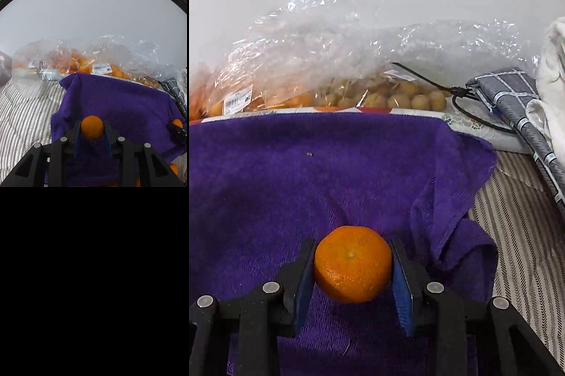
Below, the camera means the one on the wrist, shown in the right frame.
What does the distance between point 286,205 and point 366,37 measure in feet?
0.66

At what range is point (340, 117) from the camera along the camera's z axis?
19.4 centimetres

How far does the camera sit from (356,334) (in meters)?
0.10

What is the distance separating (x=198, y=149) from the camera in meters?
0.20

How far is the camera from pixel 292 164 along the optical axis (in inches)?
7.64

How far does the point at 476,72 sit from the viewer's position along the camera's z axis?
0.741ft

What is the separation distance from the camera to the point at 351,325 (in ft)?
0.36

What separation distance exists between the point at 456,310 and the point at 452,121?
0.18 metres

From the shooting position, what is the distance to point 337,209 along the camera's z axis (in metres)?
0.16

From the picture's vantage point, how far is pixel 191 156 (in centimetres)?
20.0

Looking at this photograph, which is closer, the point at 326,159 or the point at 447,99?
the point at 326,159

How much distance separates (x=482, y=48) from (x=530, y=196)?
15.0 cm

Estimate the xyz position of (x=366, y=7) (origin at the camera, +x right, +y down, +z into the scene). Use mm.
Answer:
(-6, -207, 195)

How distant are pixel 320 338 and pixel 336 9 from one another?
0.32 meters

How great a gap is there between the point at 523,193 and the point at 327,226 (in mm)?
178

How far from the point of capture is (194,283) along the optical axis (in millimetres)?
114

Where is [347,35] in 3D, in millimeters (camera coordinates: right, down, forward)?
(-31, -184, 223)

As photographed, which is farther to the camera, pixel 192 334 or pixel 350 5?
pixel 350 5

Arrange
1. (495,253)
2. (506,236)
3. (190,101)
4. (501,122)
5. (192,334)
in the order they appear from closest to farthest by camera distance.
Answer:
1. (192,334)
2. (495,253)
3. (506,236)
4. (501,122)
5. (190,101)

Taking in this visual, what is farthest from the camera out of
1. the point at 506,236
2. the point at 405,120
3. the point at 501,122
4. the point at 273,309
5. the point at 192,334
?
the point at 501,122

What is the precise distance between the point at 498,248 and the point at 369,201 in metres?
0.11

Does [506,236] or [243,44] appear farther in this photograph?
[243,44]

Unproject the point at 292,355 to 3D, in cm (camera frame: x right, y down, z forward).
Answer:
(-4.5, 9.5, 9.3)
